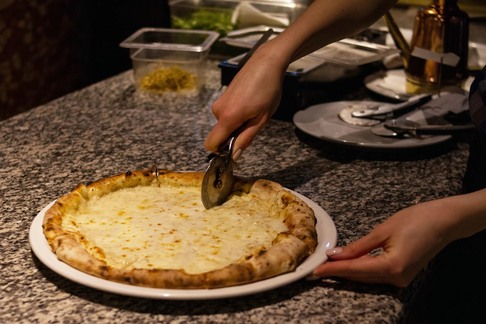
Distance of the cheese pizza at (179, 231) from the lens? 739 millimeters.
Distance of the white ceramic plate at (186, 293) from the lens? 635 millimeters.
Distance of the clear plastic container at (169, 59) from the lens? 1337 millimeters.
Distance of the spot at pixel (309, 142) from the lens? 1089 millimeters.
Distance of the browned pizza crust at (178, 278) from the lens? 644 millimeters.
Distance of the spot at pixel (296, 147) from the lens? 1066 millimeters.
